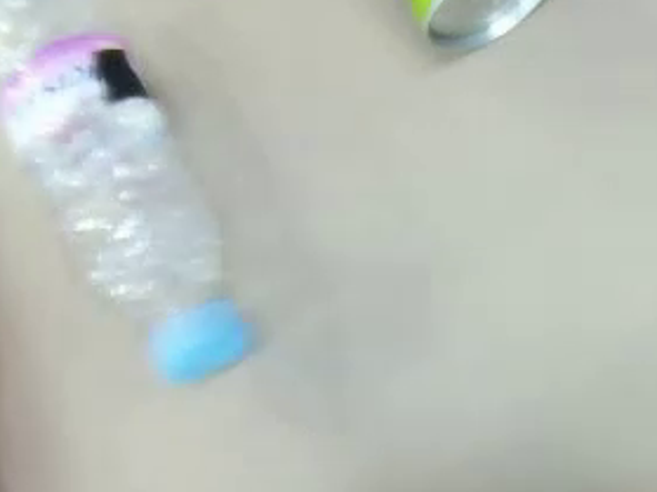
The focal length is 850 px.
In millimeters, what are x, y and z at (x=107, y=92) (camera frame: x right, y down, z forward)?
(-80, -55, 297)

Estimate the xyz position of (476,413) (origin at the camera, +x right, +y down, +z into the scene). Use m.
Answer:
(0.051, 0.057, 0.286)

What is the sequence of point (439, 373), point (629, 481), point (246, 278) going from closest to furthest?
point (629, 481), point (439, 373), point (246, 278)

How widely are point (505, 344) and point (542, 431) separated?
33 mm

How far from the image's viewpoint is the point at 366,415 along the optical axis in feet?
0.980

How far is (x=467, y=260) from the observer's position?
0.963 ft

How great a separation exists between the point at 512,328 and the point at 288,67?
131 millimetres

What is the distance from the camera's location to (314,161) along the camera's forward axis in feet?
1.041

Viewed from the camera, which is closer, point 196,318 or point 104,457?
point 196,318

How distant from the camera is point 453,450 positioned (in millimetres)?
287

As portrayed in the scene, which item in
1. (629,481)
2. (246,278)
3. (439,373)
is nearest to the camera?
(629,481)

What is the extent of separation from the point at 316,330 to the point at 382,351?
26 mm

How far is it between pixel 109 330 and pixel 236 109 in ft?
0.333

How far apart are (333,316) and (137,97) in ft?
0.350

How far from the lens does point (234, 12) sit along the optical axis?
33.7 centimetres

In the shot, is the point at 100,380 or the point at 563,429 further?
the point at 100,380

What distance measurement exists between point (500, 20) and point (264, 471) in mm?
186

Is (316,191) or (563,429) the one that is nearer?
(563,429)

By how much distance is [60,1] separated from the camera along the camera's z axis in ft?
1.048

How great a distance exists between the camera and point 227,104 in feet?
1.092

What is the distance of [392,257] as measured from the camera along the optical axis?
303mm

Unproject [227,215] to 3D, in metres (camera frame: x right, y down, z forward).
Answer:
(-0.039, -0.012, 0.327)

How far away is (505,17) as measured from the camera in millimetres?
297
